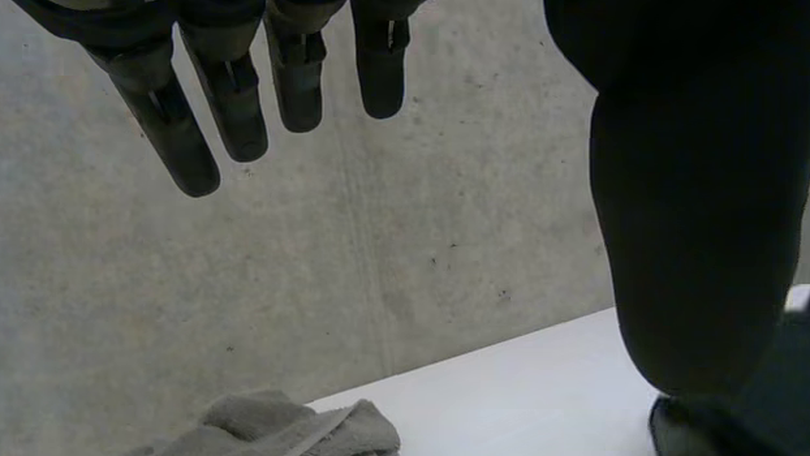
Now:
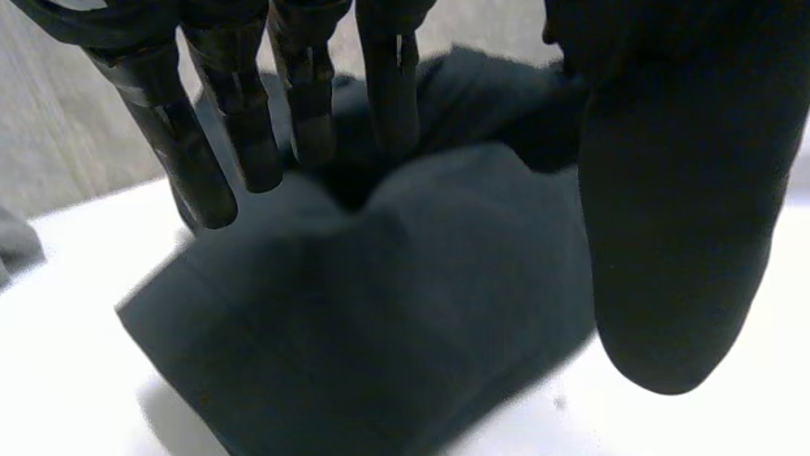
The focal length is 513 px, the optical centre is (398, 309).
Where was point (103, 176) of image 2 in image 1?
[400, 356]
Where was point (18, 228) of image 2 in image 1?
[387, 426]
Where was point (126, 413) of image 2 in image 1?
out of view
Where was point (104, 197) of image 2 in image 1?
[399, 375]
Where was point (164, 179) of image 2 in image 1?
[447, 361]
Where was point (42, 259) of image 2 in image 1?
[396, 453]
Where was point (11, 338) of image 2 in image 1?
out of view
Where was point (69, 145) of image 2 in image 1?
[382, 331]
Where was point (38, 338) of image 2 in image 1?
out of view
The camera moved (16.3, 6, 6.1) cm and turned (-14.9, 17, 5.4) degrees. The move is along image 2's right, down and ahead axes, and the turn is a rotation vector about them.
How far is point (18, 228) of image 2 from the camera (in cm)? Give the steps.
Match in image 1: (387, 426)
Lens distortion: small
Corrected for the turn = (387, 426) rotated by (14.9, -17, -5.4) degrees = (236, 300)
Shift in x = 236 - 18 = 218 px
Pixels from centre = 236 - 398 = -162 px
Depth = (focal length * move right - pixels from centre * move ahead) / shift = (513 * 16.3 - (-162) * 6.1) / 218 = (8361.9 - (-988.2)) / 218 = 9350.1 / 218 = 42.9 cm
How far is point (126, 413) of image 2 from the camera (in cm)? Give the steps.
Match in image 1: out of view, so can't triangulate
Depth: about 22.7 cm
